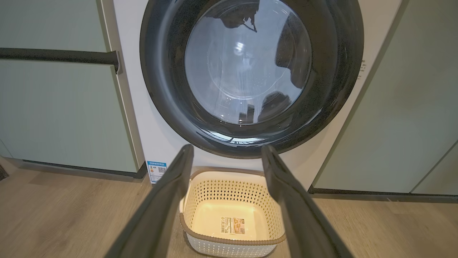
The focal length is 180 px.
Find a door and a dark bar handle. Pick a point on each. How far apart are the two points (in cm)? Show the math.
Door: pixel (161, 90), depth ≈ 41.8 cm
Dark bar handle: pixel (57, 56), depth ≈ 41.1 cm
Difference in the image plane ≈ 27.6 cm
Depth difference = 41.8 − 41.1 = 0.7 cm
Straight-line distance = √(difference in the image plane² + depth difference²) = √(27.6² + 0.7²) = 27.6 cm
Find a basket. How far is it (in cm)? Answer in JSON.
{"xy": [229, 247], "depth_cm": 41.9}
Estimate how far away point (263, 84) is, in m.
0.441
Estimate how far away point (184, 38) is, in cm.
38.4
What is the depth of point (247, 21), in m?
0.371
